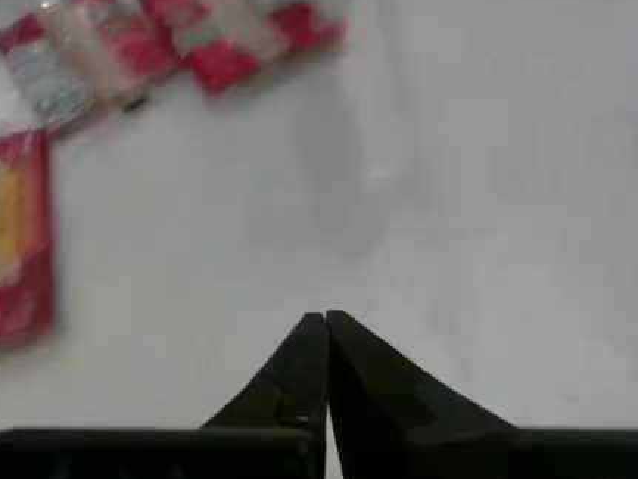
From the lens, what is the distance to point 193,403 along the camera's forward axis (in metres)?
0.195

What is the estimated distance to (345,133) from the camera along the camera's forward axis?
0.276 meters

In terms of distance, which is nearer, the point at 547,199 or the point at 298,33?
the point at 547,199

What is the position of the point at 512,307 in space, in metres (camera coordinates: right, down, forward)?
(0.082, 0.029, 0.210)

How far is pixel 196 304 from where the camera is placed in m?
0.221

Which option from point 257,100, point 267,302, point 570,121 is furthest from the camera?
point 257,100

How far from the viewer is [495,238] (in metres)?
0.231

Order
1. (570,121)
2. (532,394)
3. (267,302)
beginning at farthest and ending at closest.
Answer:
(570,121), (267,302), (532,394)

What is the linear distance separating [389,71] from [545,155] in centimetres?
10.6

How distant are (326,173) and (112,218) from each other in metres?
0.121

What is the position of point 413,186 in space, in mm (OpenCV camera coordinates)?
(48, -27, 251)

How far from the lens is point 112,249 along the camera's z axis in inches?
9.55

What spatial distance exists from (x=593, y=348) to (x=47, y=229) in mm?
266

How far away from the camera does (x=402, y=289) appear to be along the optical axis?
219 millimetres

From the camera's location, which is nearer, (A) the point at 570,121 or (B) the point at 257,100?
(A) the point at 570,121

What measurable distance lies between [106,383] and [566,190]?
235 mm

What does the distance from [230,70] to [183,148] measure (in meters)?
0.060

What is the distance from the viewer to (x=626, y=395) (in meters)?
0.188

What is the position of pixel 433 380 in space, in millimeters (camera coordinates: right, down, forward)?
(17, 21, 72)

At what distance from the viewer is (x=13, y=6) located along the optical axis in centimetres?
39.7

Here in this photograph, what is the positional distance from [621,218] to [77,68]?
334 millimetres

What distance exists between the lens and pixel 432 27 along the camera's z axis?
32.4 cm
